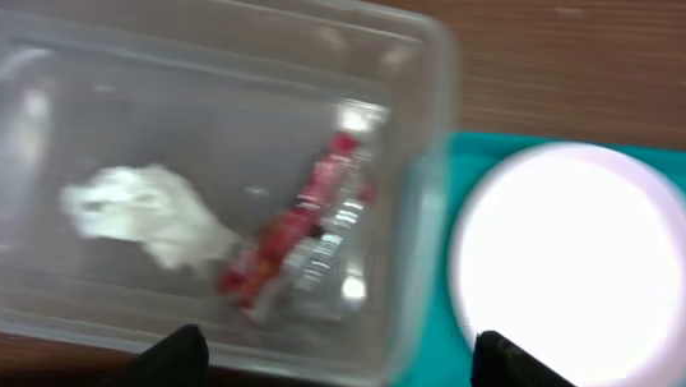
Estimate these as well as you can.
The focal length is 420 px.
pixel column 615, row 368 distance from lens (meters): 0.293
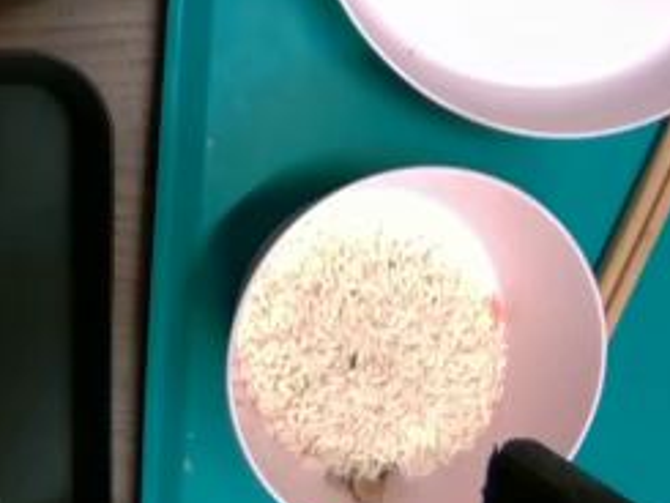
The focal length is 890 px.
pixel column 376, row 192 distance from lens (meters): 0.305
